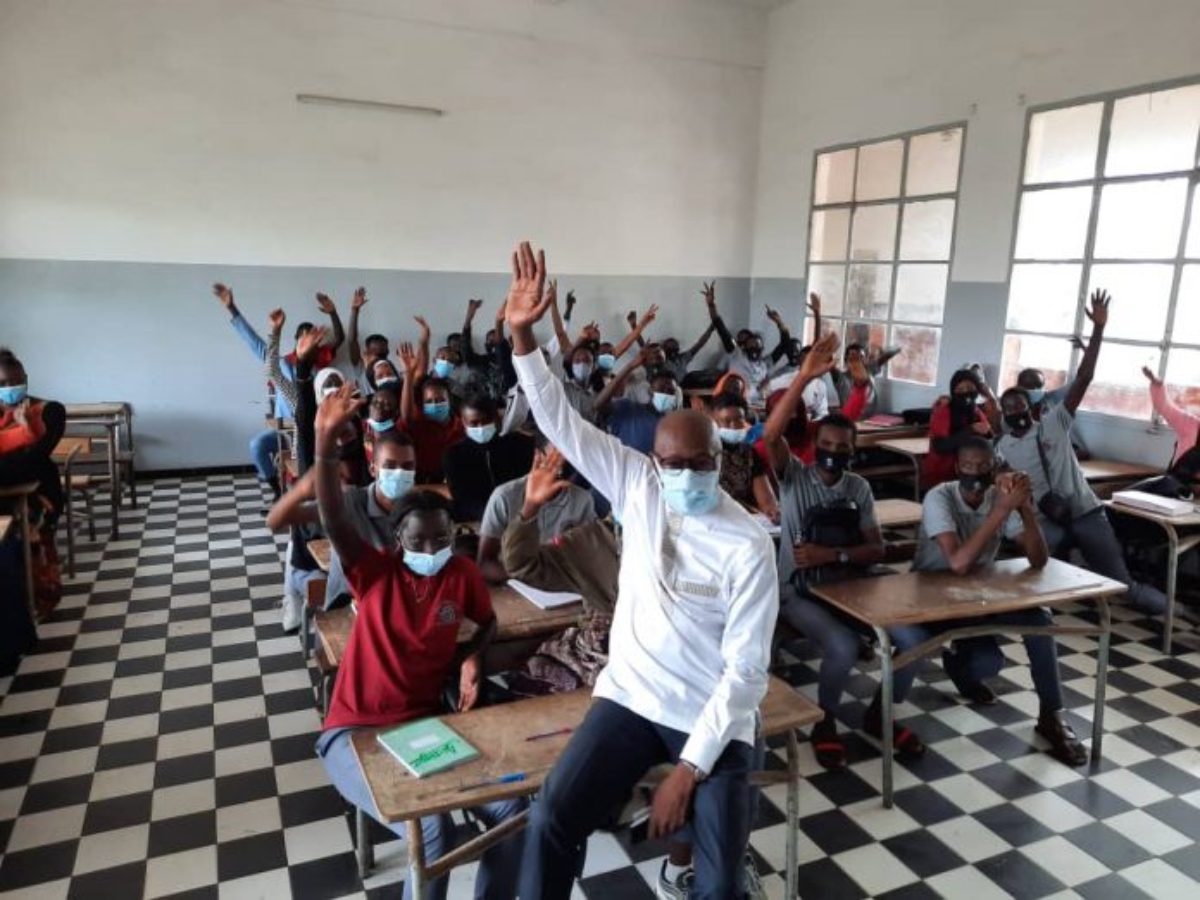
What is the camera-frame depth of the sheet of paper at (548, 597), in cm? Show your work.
Edges: (507, 584), (581, 602)
Actual span parallel to the image plane ~ 26.0 cm
Span in the image = sqrt((581 - 507)**2 + (602 - 584)**2) = 76 px
Focal length ~ 850 px
Depth = focal length * actual span / span in the image = 850 * 26.0 / 76 = 290.8 cm
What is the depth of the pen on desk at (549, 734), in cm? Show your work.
Edges: (525, 740), (573, 729)
Actual span parallel to the image plane ~ 12.0 cm
Span in the image = sqrt((573 - 525)**2 + (740 - 729)**2) = 49 px
Depth = focal length * actual span / span in the image = 850 * 12.0 / 49 = 208.2 cm
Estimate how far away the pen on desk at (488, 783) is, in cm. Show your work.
Edges: (459, 788), (526, 775)
Actual span parallel to the image plane ~ 14.9 cm
Span in the image = sqrt((526 - 459)**2 + (788 - 775)**2) = 68 px
Depth = focal length * actual span / span in the image = 850 * 14.9 / 68 = 186.2 cm
